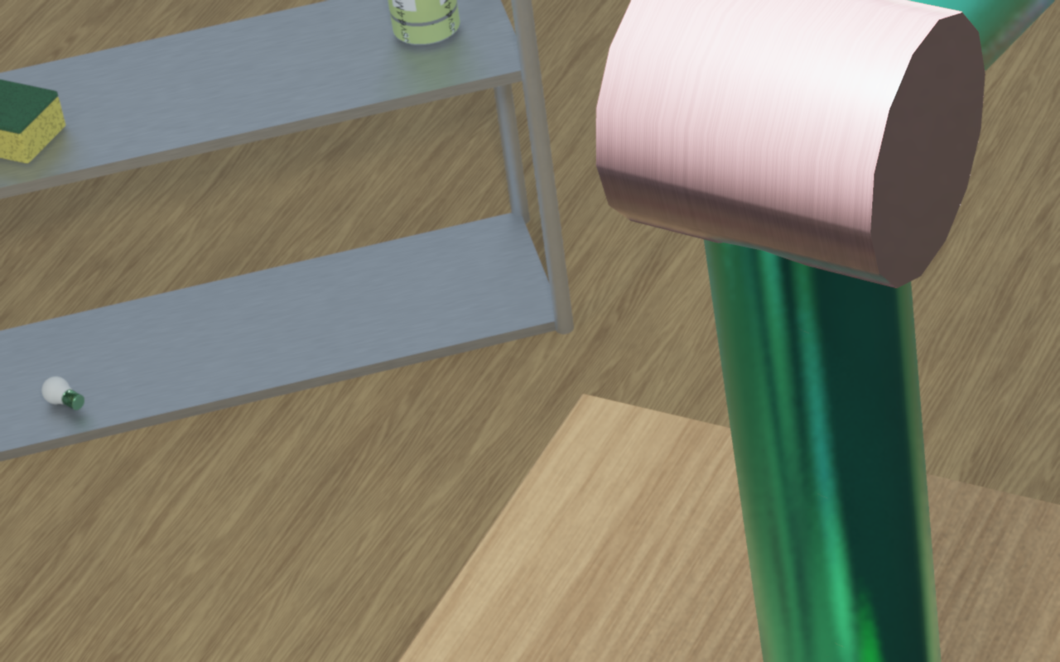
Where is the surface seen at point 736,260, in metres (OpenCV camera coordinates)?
(0.073, -0.025, 1.040)

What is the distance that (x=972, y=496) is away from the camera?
1.70m

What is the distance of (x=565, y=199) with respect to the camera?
3.19 meters

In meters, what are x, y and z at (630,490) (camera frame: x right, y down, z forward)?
(0.059, 0.094, 1.739)

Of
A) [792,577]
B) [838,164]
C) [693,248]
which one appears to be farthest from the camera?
[693,248]

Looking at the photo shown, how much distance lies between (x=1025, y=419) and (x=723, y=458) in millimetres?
1140

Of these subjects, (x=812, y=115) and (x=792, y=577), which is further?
(x=792, y=577)

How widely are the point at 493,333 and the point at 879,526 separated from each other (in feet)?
6.20

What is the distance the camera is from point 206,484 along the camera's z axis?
2891 mm

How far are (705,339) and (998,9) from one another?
72.66 inches

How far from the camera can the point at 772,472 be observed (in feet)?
3.64

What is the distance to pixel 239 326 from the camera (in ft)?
10.04

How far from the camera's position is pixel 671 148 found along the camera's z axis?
3.296ft

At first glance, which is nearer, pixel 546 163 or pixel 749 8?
pixel 749 8

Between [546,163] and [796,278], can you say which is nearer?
[796,278]

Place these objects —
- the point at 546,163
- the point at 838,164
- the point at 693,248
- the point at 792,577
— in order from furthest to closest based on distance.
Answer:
the point at 693,248
the point at 546,163
the point at 792,577
the point at 838,164

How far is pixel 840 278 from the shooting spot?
1.03m

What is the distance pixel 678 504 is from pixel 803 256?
725 millimetres

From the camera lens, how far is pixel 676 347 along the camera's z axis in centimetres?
297.4

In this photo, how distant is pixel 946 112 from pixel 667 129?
98 millimetres

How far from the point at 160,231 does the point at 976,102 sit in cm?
225.8

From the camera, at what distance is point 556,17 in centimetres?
346.8

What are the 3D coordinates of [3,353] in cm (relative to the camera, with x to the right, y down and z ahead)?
(-54.6, 2.4, 306.7)
